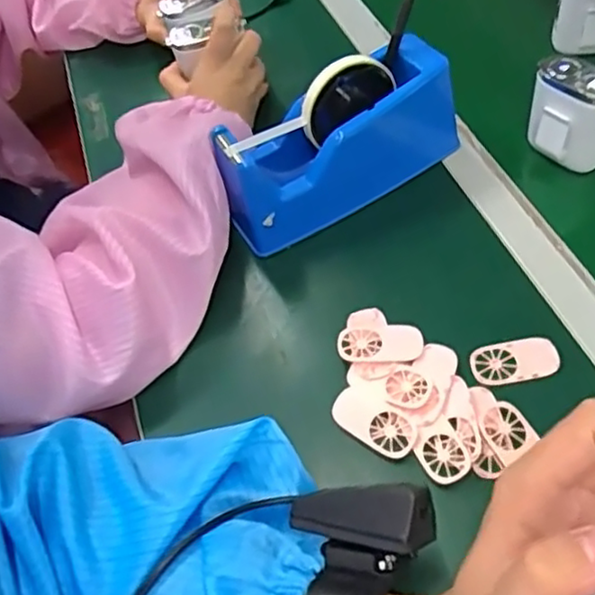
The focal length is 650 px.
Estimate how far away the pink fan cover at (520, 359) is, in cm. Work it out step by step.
Endpoints: (470, 369), (559, 354)
Actual size ~ 6.1 cm
Apparent size = sqrt((559 - 470)**2 + (369 - 354)**2) = 90 px
Distance from the camera = focal length * actual size / apparent size = 650 * 6.1 / 90 = 44.1 cm
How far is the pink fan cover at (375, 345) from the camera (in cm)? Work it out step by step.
Endpoints: (337, 343), (424, 343)
Actual size ~ 6.1 cm
Apparent size = 424 - 337 = 87 px
Distance from the camera = focal length * actual size / apparent size = 650 * 6.1 / 87 = 45.6 cm
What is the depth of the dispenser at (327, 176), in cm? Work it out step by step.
Endpoints: (228, 199), (452, 90)
Actual size ~ 20.4 cm
Apparent size = sqrt((452 - 228)**2 + (199 - 90)**2) = 249 px
Distance from the camera = focal length * actual size / apparent size = 650 * 20.4 / 249 = 53.3 cm
